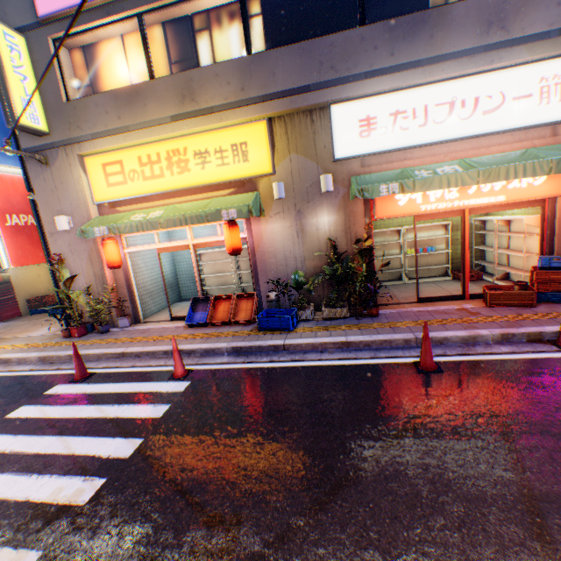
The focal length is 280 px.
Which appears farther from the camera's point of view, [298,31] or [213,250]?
[213,250]

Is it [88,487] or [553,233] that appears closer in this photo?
[88,487]

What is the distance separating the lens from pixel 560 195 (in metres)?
6.58

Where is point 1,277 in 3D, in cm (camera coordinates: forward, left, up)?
(1248, 1242, 14)

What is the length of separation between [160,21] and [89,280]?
7705 millimetres

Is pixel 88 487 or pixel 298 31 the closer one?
pixel 88 487

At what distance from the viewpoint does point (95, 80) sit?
8297 millimetres

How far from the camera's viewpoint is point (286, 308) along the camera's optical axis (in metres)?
7.76

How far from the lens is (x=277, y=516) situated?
2.74 meters

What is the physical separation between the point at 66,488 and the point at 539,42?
37.1 feet

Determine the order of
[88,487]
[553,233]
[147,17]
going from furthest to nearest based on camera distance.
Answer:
1. [147,17]
2. [553,233]
3. [88,487]

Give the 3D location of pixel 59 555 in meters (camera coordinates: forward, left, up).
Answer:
(2.64, 2.09, -2.59)

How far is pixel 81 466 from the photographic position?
3.70 meters

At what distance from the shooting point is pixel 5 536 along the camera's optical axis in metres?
2.90

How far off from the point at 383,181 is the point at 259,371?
527 cm

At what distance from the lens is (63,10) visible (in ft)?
24.0

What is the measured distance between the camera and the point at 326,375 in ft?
16.8

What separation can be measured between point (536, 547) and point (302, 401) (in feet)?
9.16

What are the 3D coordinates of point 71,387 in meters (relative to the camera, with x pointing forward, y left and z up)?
(5.97, 4.45, -2.27)

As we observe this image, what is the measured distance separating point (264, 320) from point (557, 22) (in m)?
8.92

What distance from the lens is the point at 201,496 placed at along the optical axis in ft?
10.0

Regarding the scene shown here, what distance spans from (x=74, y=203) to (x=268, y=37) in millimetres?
7293

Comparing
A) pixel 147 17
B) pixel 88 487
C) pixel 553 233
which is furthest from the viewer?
pixel 147 17
